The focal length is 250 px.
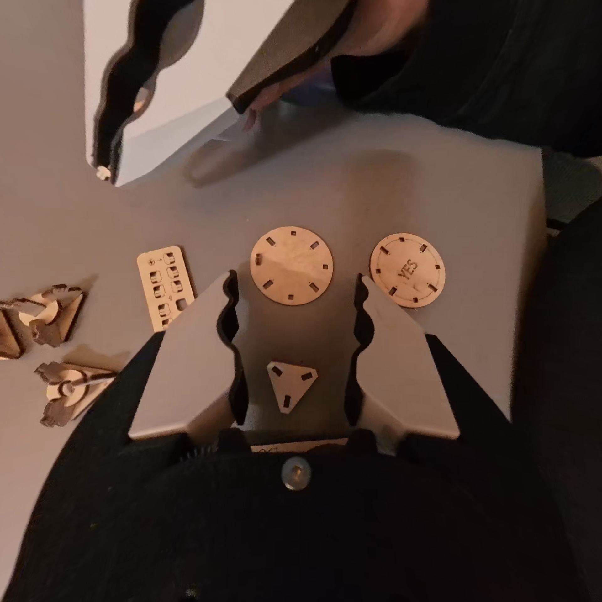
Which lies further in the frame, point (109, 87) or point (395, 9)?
point (395, 9)

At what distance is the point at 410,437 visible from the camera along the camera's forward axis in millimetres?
62

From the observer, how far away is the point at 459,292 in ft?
0.57

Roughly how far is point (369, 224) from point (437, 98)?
0.10 meters

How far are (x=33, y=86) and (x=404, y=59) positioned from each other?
0.827 ft

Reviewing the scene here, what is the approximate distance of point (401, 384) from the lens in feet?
0.24

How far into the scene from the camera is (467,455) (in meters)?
0.06

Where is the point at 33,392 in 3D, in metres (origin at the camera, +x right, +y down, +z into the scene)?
(-0.137, 0.047, 0.129)

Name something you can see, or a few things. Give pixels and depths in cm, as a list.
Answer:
- grey table (456, 182): 19.5 cm
- plain slotted disc (292, 265): 16.1 cm
- small triangular plate (291, 384): 14.4 cm
- slotted rectangular strip (163, 280): 14.8 cm
- engraved slotted disc (408, 269): 17.0 cm
- dark sleeve (488, 65): 16.1 cm

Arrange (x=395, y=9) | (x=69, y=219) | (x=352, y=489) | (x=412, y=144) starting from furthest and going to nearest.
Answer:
(x=412, y=144) → (x=69, y=219) → (x=395, y=9) → (x=352, y=489)

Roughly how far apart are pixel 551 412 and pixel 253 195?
0.737ft

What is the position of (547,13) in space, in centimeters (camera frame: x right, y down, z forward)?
(14.3, -16.6, 14.6)

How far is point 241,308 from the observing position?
15.3 centimetres

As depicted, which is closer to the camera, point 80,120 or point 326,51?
point 326,51

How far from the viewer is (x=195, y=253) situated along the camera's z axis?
0.16 m

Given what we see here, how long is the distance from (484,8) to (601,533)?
0.28 m

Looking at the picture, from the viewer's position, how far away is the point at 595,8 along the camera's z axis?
0.478 feet

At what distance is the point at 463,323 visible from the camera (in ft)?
0.55
